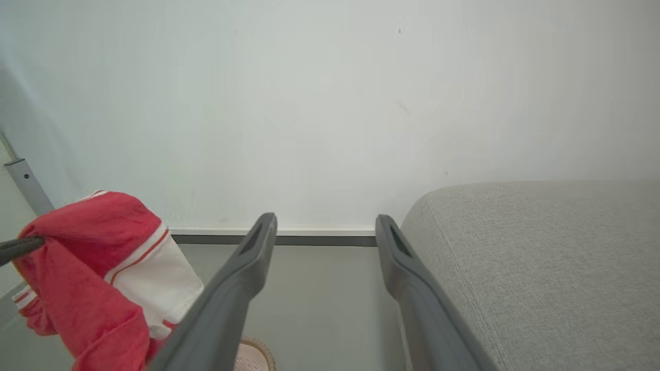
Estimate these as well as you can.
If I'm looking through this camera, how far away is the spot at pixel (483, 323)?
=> Approximately 0.236 m.
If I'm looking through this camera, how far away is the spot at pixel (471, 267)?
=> Approximately 0.288 m.
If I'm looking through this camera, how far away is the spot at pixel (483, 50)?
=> Approximately 0.528 m.
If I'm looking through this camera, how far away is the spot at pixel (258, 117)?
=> Approximately 0.650 m.
